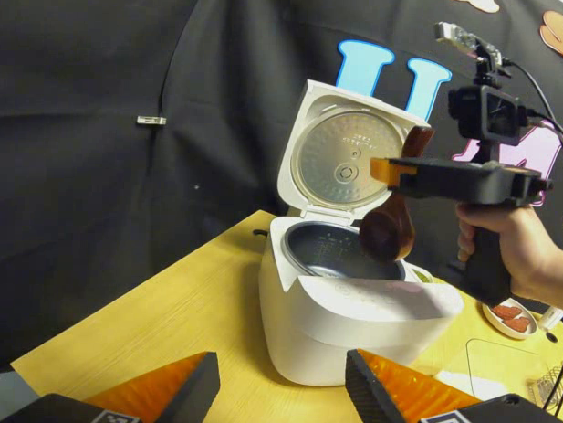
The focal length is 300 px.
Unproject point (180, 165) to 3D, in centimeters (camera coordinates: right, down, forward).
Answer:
(-31.9, -16.6, 87.4)

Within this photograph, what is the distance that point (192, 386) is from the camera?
0.101 m

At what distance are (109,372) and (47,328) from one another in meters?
0.634

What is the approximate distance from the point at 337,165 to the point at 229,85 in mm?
529

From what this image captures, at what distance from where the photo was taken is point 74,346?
0.279 m

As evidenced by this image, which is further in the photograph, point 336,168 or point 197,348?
point 336,168

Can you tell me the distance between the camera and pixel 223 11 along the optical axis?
0.715 m

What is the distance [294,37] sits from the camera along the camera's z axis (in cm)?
73.2

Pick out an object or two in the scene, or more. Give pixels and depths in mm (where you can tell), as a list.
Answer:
- wooden spoon (389, 226)
- table (204, 328): 397 mm
- dark inner pot (332, 250): 539 mm
- rice cooker (346, 305): 268 mm

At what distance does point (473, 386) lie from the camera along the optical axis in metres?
0.341

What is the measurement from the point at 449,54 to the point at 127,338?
104.2 cm

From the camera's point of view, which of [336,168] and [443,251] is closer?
[336,168]

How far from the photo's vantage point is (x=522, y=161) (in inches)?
24.97

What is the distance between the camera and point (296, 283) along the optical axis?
0.288m

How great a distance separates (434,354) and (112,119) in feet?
3.193

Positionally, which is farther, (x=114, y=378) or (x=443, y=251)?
(x=443, y=251)

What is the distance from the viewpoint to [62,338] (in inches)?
11.06

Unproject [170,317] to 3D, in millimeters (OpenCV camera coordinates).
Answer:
(-171, 182, 397)
